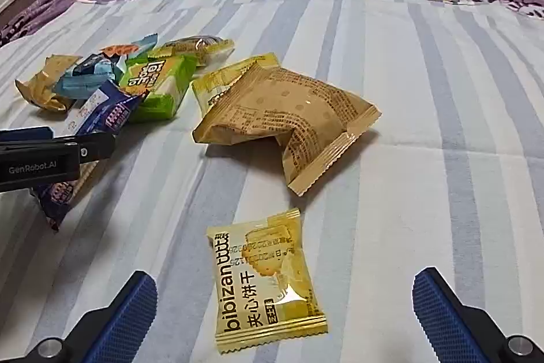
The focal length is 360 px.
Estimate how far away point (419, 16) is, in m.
0.376
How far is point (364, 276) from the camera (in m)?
0.176
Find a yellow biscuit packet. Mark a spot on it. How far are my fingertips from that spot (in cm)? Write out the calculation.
Where the fingertips would meet: at (288, 273), depth ≈ 12.9 cm
Yellow biscuit packet: at (265, 293), depth ≈ 16.4 cm
Forward = object depth - fingertip depth = 16.4 - 12.9 = 3.5 cm
Right of the fingertips ≈ -1.1 cm
Down from the fingertips ≈ 2.0 cm
Total distance = √(forward² + right² + down²) = √(3.5² + (-1.1)² + 2.0²) = 4.2 cm
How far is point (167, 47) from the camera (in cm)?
30.4
